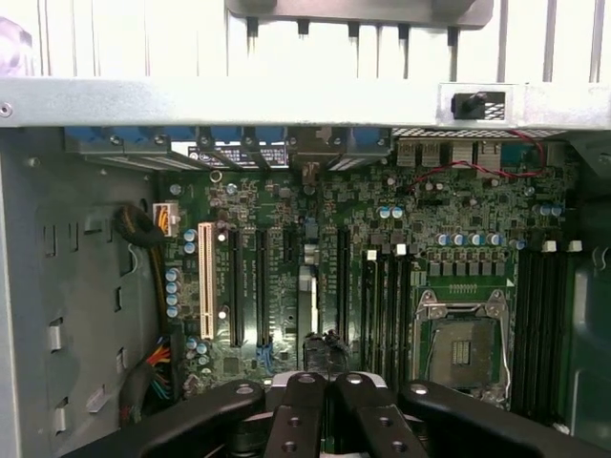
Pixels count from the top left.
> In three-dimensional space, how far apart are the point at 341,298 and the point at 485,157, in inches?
5.7 in
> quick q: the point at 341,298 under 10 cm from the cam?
No
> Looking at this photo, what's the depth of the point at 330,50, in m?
0.293 m
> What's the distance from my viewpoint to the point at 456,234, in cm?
28.6 cm
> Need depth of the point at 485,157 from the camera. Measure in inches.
10.1 in
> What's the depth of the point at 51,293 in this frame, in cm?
16.4 cm
